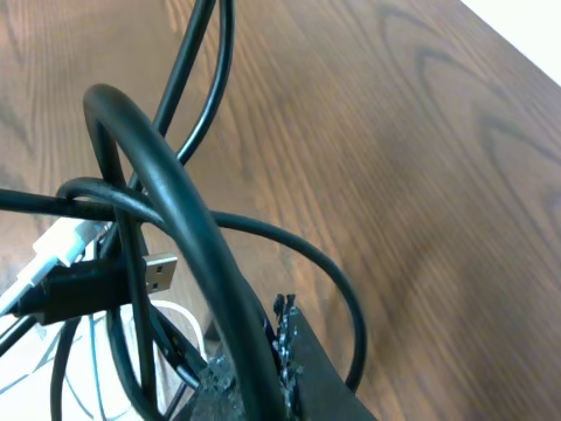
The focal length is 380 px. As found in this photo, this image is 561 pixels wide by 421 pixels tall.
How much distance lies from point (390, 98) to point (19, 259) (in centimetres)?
38.5

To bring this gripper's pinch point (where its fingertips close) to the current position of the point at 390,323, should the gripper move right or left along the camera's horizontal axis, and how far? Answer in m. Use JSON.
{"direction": "right", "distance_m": 0.088}

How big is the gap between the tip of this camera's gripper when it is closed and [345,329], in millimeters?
207

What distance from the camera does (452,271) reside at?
0.311m

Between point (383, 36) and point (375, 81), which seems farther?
point (383, 36)

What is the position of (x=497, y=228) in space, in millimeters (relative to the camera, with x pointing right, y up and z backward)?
(183, -15, -330)

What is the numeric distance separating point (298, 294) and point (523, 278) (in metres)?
0.177

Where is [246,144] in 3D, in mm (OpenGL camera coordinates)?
(-34, 65, -371)

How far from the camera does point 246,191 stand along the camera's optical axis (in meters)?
0.345

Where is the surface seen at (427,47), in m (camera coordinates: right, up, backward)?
(0.167, 0.186, -0.440)

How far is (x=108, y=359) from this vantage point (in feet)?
0.896

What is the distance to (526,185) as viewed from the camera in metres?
0.351

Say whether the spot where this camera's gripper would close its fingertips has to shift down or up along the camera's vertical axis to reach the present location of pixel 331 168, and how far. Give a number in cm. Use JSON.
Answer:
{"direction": "up", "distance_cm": 7.3}

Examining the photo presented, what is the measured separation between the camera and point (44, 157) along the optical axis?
36.2cm

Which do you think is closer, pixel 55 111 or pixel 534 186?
pixel 534 186

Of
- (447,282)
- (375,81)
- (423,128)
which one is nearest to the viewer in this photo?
(447,282)

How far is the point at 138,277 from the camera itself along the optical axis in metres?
0.122

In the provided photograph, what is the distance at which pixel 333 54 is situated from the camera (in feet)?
1.422

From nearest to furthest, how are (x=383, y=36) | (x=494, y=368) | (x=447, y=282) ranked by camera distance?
1. (x=494, y=368)
2. (x=447, y=282)
3. (x=383, y=36)

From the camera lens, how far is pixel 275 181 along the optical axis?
350 mm

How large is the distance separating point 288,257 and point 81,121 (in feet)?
0.863

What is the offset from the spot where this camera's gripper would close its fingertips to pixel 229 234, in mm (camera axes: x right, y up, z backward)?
(-38, 14, -229)

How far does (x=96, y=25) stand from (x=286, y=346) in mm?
522

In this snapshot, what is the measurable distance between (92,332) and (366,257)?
222mm

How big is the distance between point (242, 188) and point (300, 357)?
282mm

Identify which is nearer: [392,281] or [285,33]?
[392,281]

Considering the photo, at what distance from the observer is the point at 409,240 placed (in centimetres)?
32.3
